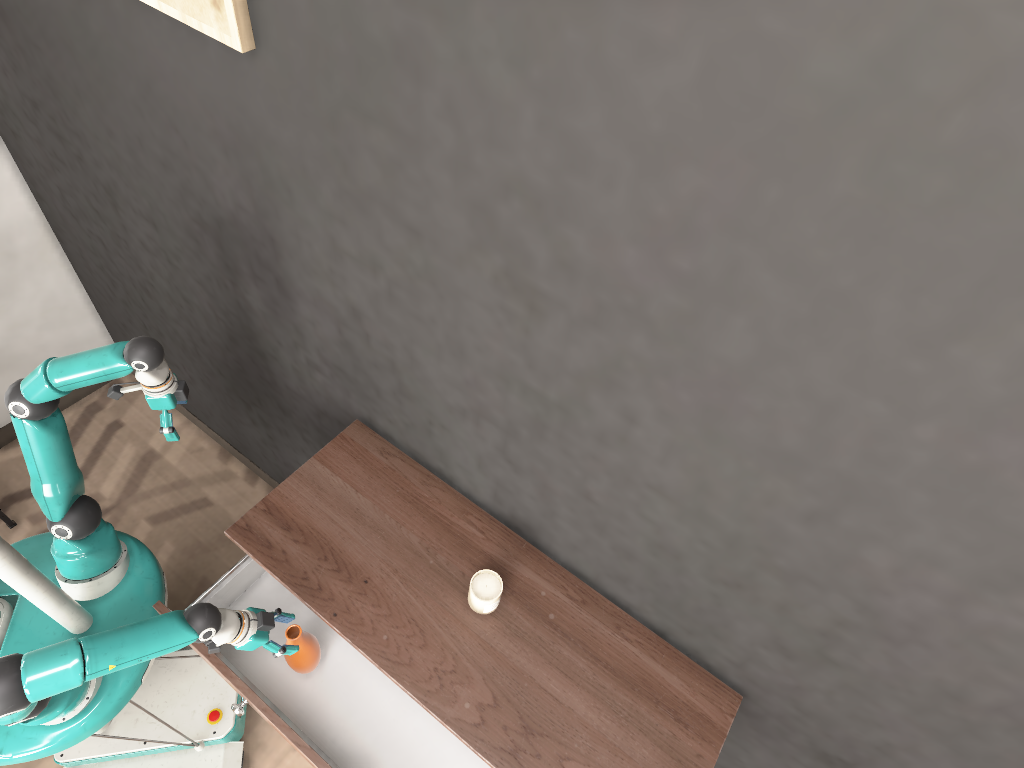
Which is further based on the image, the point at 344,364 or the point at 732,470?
the point at 344,364

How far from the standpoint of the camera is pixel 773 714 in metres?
1.38

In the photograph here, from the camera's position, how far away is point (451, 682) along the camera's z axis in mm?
1338

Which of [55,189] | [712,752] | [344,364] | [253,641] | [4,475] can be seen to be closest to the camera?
[253,641]

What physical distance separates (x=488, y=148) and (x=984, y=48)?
1.909 ft

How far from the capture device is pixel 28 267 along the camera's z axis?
8.045ft

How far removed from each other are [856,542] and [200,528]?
253.8cm

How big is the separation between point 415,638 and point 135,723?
1253 millimetres

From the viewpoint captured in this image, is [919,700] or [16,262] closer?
[919,700]

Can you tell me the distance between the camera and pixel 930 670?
1001 mm

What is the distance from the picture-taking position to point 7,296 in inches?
96.21

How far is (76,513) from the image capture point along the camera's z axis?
1.44 metres

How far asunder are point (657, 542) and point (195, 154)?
4.421 ft

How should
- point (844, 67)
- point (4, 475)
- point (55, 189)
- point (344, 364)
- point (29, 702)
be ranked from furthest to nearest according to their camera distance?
point (4, 475)
point (55, 189)
point (344, 364)
point (29, 702)
point (844, 67)

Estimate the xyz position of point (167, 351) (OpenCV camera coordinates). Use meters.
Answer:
(-1.409, -0.133, 2.508)

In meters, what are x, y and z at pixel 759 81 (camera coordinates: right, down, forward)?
(0.258, -0.315, 0.638)

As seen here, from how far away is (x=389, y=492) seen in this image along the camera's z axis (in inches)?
63.50

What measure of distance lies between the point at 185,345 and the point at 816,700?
228.1 cm

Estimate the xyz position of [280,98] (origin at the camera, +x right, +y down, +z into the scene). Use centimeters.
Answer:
(-42.2, -52.0, 111.7)

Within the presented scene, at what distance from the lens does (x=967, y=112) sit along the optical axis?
554 millimetres

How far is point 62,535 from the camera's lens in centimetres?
143.7

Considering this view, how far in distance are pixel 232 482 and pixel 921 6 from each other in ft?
9.43

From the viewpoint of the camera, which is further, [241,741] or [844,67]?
[241,741]
